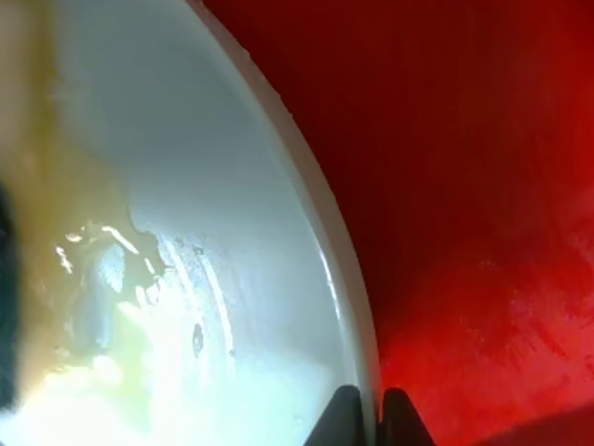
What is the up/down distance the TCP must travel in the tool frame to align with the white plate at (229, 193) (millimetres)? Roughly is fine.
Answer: Up by 28 mm
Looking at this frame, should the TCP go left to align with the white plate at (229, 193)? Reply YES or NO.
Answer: YES
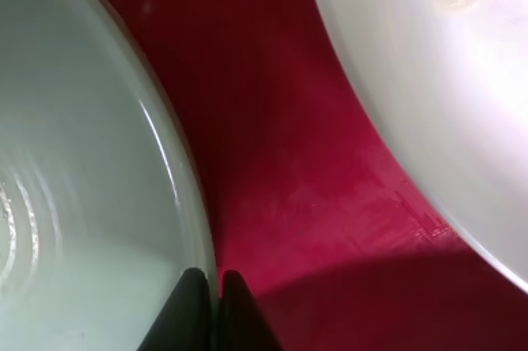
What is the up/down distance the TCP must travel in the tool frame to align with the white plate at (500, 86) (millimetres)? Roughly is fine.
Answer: Up by 49 mm
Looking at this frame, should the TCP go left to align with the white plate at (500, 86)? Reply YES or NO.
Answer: NO
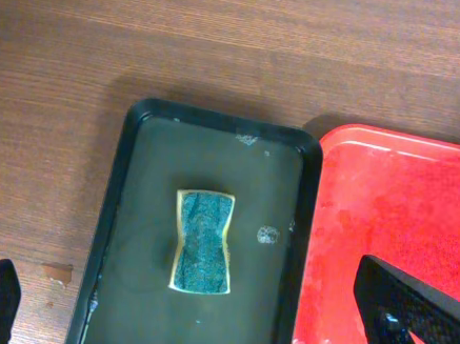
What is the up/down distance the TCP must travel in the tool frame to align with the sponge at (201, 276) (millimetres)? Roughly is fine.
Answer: Down by 159 mm
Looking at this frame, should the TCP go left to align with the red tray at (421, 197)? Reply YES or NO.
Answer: NO
